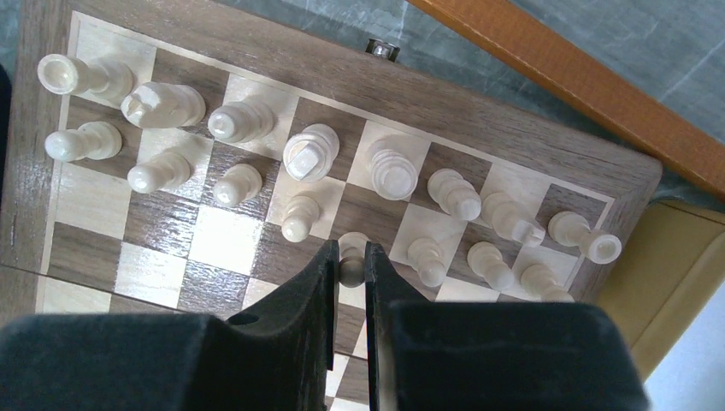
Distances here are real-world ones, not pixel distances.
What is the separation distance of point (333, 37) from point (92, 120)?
0.113 m

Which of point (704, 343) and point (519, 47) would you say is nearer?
point (519, 47)

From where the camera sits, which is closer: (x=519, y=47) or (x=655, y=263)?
(x=519, y=47)

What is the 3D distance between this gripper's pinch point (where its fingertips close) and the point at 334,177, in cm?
3.9

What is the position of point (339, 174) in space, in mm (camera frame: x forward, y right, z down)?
(170, -13, -13)

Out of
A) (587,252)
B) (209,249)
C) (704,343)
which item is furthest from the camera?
(704,343)

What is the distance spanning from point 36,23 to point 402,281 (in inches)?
7.01

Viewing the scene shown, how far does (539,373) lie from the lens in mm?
31

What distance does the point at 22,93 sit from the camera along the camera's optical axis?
15.5 cm

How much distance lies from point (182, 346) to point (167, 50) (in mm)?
158

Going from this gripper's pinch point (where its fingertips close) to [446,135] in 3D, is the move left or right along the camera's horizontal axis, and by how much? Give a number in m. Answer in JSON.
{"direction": "right", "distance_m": 0.041}

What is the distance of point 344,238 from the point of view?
17.3cm

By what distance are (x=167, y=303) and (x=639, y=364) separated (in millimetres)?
229

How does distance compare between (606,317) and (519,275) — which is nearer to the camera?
(606,317)

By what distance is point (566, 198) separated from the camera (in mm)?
178

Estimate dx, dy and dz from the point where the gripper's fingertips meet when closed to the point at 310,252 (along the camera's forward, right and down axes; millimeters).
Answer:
(31, -23, 5)

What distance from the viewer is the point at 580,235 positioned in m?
0.164

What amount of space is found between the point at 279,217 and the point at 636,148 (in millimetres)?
175

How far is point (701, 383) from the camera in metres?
0.238

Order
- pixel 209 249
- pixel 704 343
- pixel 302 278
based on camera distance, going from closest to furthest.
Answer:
pixel 302 278, pixel 209 249, pixel 704 343

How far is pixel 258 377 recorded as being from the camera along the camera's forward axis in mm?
51

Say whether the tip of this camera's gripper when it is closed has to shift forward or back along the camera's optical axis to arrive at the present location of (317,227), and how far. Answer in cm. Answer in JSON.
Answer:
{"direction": "forward", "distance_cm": 2.7}

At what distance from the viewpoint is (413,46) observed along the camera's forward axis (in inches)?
7.07

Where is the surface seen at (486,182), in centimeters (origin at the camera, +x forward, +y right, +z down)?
(17.4, 5.5, -1.0)

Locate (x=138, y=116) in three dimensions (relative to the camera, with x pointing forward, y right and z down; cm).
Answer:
(12.4, -7.8, -2.9)

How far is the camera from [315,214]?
170 millimetres

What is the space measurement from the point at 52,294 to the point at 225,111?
5.66 inches
